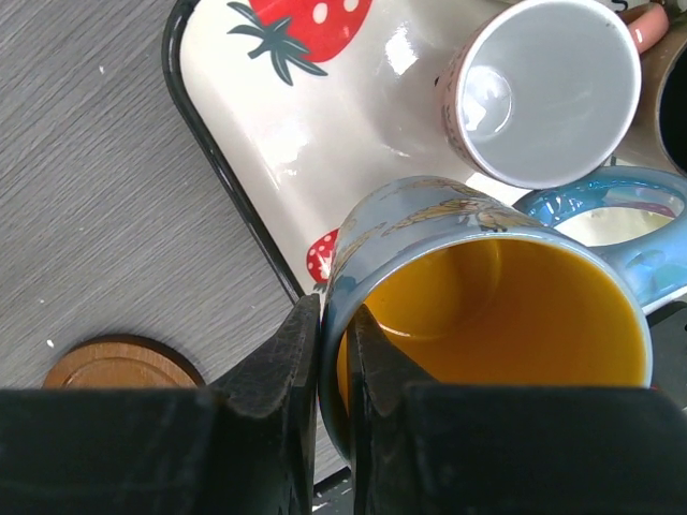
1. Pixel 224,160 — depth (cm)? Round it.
~25 cm
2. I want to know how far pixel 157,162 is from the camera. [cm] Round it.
~26 cm
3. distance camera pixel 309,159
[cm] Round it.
~26 cm
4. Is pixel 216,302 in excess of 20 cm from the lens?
yes
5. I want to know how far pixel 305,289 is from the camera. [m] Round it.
~0.28 m
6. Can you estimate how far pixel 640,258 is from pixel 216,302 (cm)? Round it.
~23 cm
